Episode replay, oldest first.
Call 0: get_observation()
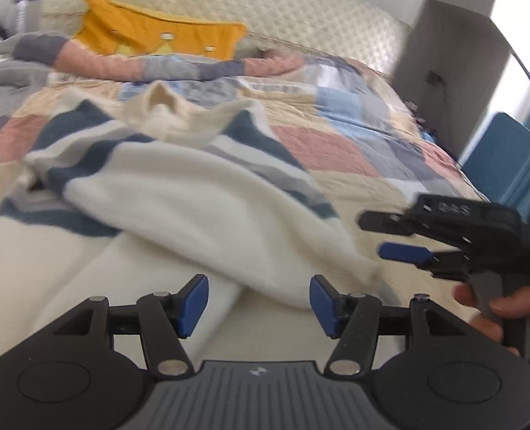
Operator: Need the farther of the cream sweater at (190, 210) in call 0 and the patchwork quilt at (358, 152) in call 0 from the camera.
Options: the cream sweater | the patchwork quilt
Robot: the patchwork quilt
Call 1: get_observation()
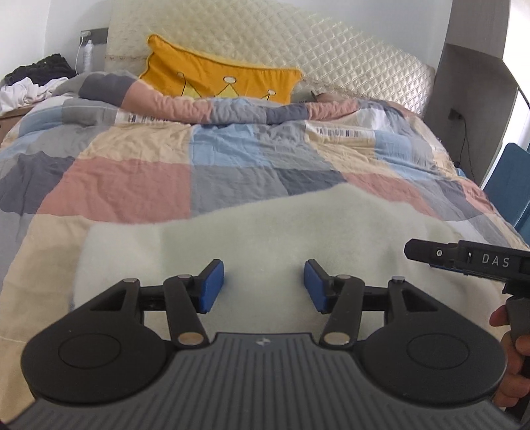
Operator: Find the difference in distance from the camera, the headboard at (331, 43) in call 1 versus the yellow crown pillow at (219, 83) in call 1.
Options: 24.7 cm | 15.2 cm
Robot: 15.2 cm
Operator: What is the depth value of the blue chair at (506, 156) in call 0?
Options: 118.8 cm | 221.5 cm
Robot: 118.8 cm
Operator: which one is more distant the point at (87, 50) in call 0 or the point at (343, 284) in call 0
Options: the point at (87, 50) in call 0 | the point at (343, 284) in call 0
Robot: the point at (87, 50) in call 0
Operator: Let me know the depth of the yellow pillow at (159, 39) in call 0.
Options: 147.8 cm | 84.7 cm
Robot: 84.7 cm
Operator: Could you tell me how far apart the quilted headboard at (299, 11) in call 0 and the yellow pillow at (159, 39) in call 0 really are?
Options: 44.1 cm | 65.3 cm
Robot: 65.3 cm
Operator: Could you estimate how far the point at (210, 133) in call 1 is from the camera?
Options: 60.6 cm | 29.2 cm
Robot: 60.6 cm
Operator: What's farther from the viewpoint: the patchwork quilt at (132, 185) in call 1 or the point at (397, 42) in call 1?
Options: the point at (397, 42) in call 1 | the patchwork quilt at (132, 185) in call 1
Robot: the point at (397, 42) in call 1
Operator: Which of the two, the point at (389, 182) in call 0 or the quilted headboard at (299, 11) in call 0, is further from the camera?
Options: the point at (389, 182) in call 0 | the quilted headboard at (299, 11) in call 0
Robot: the quilted headboard at (299, 11) in call 0
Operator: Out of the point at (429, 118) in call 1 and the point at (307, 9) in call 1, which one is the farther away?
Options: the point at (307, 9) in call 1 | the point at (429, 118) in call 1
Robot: the point at (429, 118) in call 1
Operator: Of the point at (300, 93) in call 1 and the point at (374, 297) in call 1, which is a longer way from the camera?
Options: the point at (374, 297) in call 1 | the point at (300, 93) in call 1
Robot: the point at (300, 93) in call 1
